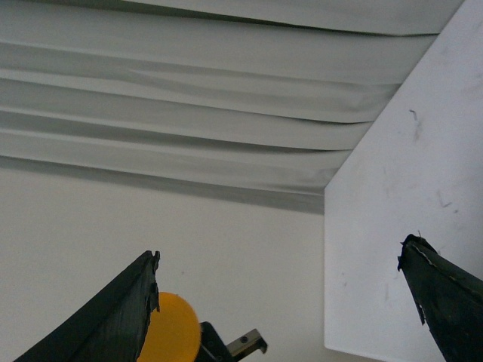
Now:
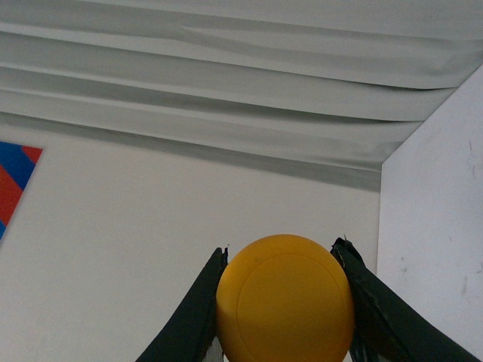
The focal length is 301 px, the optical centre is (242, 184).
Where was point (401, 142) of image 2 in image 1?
[337, 168]
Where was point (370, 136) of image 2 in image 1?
[309, 163]
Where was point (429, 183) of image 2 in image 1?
[360, 204]
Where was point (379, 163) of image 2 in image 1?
[322, 187]
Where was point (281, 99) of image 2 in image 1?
[226, 133]
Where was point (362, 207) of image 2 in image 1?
[309, 228]
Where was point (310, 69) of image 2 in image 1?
[248, 106]
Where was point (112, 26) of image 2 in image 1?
[63, 67]
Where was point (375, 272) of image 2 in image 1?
[323, 289]
